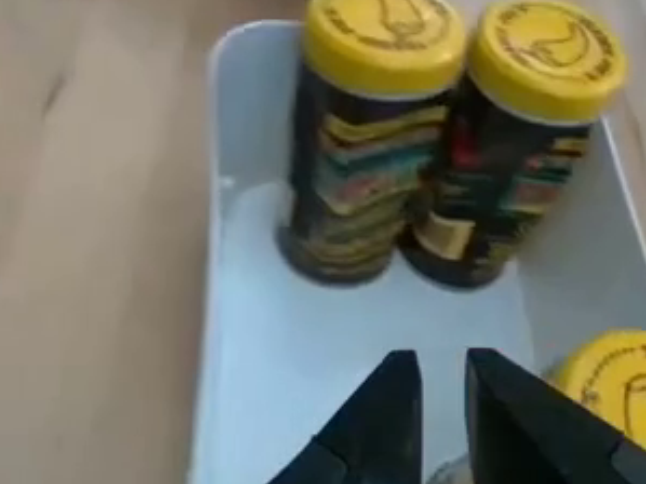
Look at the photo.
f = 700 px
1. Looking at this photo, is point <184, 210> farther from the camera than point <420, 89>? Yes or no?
Yes
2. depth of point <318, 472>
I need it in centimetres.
6.7 centimetres
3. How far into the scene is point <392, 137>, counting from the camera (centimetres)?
21.9 centimetres
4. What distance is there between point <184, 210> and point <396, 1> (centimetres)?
13.4 centimetres
